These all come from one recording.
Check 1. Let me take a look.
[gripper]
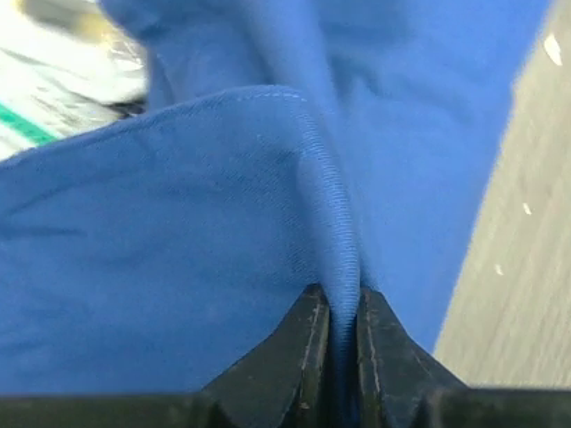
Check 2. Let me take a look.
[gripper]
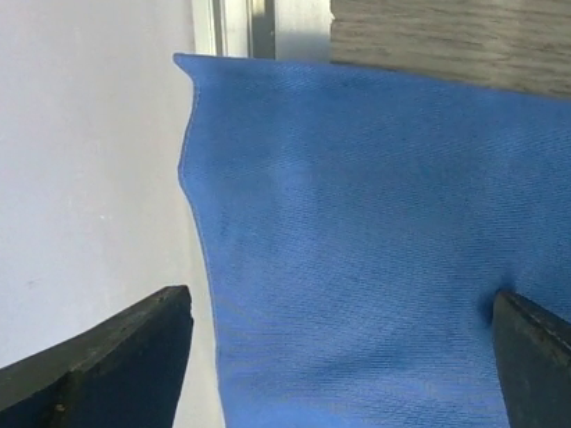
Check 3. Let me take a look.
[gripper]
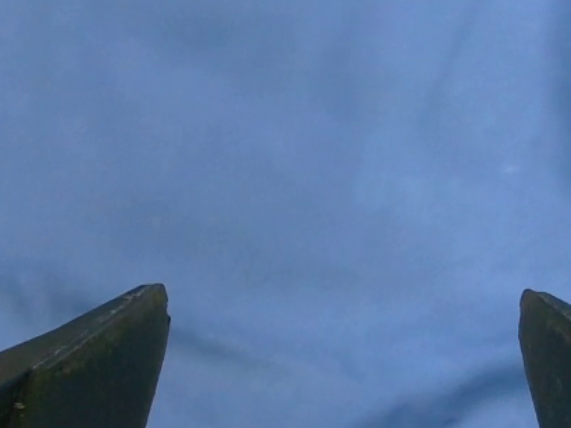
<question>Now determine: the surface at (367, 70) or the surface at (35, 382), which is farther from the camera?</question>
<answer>surface at (367, 70)</answer>
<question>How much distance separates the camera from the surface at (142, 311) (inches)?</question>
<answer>5.4</answer>
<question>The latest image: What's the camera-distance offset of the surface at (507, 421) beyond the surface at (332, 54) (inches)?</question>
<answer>2.0</answer>
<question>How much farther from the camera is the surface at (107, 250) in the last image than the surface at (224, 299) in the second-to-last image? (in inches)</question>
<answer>3.2</answer>
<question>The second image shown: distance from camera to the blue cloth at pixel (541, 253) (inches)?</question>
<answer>5.3</answer>
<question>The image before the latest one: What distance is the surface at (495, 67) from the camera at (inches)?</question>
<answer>4.9</answer>
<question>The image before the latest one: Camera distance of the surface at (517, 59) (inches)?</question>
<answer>4.8</answer>
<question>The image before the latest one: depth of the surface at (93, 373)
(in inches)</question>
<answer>3.8</answer>
